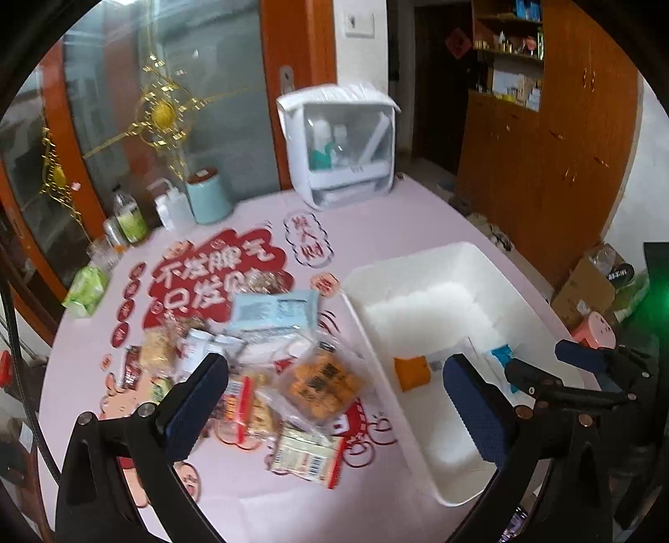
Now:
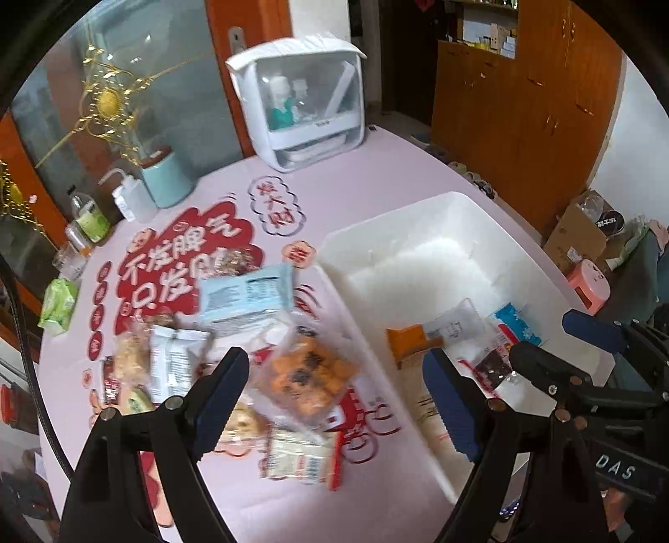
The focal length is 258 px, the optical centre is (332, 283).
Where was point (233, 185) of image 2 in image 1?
[270, 215]
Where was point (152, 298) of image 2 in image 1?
[185, 302]
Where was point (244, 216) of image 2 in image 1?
[278, 244]
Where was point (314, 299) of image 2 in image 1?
[334, 324]
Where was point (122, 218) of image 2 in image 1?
[160, 225]
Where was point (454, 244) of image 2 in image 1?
[461, 289]
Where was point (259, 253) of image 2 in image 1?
[289, 279]
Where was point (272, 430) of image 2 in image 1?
[283, 428]
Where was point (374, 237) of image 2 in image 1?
[392, 276]
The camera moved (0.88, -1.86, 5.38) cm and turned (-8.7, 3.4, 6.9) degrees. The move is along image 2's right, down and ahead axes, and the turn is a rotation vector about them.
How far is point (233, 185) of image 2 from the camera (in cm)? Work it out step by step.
Match in image 1: (270, 215)
Lens distortion: too large to triangulate
Depth ≈ 54.5 cm
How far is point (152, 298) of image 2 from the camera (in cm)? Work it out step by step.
Match in image 1: (185, 302)
Lens distortion: too large to triangulate
Depth ≈ 37.6 cm
